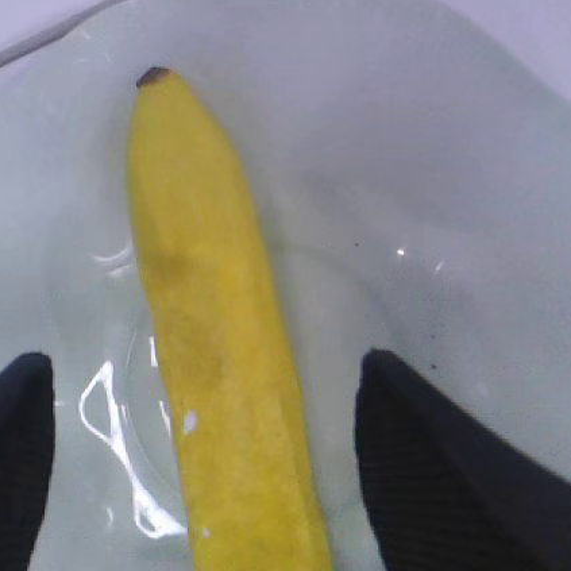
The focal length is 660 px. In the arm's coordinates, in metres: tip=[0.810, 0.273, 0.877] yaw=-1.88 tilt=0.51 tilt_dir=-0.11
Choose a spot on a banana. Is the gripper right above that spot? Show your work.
Banana: pixel (238, 423)
Spot straight below the gripper: (224, 373)
Error right in the image ≈ 0.004 m
Error up in the image ≈ -0.012 m
Image right, in the arm's axes = (cos(yaw), sin(yaw)) = (cos(-1.88), sin(-1.88)) = (-0.304, -0.953)
Image up, in the arm's axes = (-sin(yaw), cos(yaw)) = (0.953, -0.304)
Move = error right * image right + error up * image up = 0.004 * (-0.304, -0.953) + (-0.012) * (0.953, -0.304) = (-0.013, 0.000) m
Goal = tip + move = (0.810, 0.273) + (-0.013, 0.000) = (0.797, 0.273) m
Distance to move = sqrt((-0.013)^2 + 0.000^2) = 0.013 m
Lined up (within 0.02 m)? 0.013 < 0.02, so yes
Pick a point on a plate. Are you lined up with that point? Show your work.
Plate: pixel (439, 196)
Spot straight below the gripper: (224, 373)
Error right in the image ≈ 0.061 m
Error up in the image ≈ 0.050 m
Image right, in the arm's axes = (cos(yaw), sin(yaw)) = (cos(-1.88), sin(-1.88)) = (-0.304, -0.953)
Image up, in the arm's axes = (-sin(yaw), cos(yaw)) = (0.953, -0.304)
Move = error right * image right + error up * image up = 0.061 * (-0.304, -0.953) + 0.050 * (0.953, -0.304) = (0.029, -0.073) m
Goal = tip + move = (0.810, 0.273) + (0.029, -0.073) = (0.839, 0.200) m
Distance to move = sqrt(0.029^2 + (-0.073)^2) = 0.079 m
Lined up (within 0.02 m)? 0.079 >= 0.02, so no
